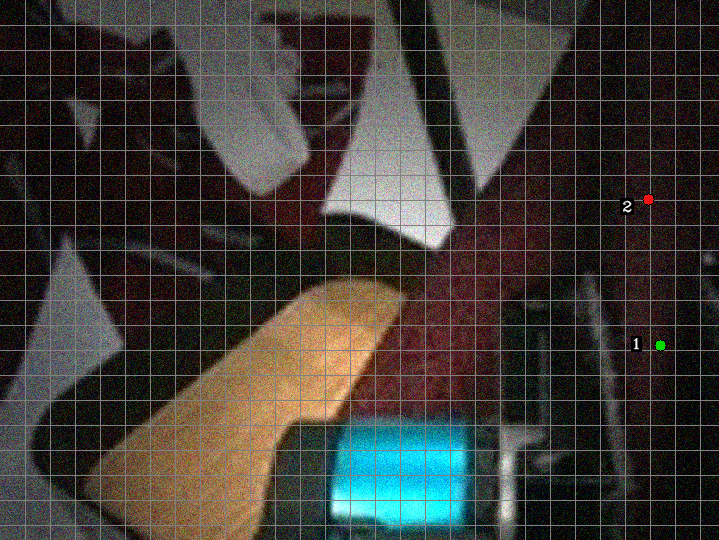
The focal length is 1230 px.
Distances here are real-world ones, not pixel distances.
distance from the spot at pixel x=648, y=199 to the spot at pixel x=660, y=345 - 1 cm
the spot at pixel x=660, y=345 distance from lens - 8 cm
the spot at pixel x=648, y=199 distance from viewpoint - 8 cm
